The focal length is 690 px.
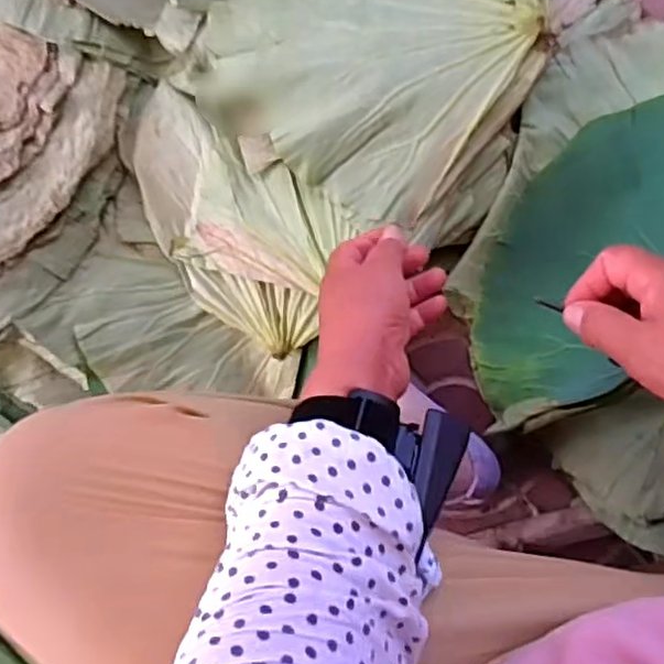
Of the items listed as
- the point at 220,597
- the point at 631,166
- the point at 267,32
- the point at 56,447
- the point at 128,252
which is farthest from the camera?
the point at 128,252

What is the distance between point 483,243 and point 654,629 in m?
0.46

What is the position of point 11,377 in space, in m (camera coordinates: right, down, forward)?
(-0.354, 0.048, 0.826)

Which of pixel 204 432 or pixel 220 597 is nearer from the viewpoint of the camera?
pixel 220 597

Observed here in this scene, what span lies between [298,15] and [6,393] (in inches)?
21.12

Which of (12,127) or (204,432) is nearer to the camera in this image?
(204,432)

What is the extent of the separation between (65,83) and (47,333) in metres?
0.29

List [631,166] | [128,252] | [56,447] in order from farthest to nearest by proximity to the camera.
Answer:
1. [128,252]
2. [631,166]
3. [56,447]

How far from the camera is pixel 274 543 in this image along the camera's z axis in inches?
13.48

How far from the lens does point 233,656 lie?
0.31 meters

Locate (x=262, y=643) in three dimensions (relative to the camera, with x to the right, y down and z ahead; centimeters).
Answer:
(-2.8, 13.3, 31.0)

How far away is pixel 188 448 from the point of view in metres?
0.45

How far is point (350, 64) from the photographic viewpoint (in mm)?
692

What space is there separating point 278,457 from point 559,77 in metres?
0.54

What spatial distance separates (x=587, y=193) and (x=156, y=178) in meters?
0.49

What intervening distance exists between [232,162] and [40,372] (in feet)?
1.06

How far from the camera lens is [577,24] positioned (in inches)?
28.17

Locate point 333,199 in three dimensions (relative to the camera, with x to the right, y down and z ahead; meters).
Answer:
(0.003, -0.135, 0.699)

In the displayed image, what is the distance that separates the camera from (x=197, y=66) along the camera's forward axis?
0.79 metres

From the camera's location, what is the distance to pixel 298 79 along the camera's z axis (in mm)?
706

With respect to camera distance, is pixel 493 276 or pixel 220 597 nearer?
pixel 220 597

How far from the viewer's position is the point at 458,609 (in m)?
0.43

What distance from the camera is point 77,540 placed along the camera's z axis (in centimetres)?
41.2
